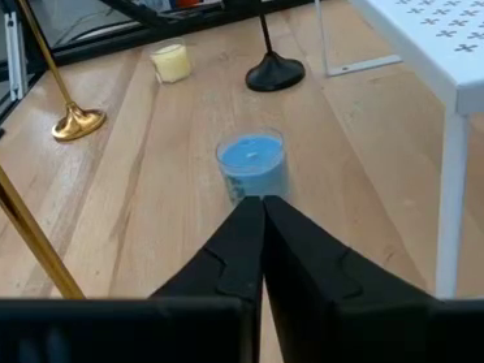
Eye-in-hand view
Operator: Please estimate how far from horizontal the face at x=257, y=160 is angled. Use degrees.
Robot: 2 deg
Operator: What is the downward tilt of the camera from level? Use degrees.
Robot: 37 deg
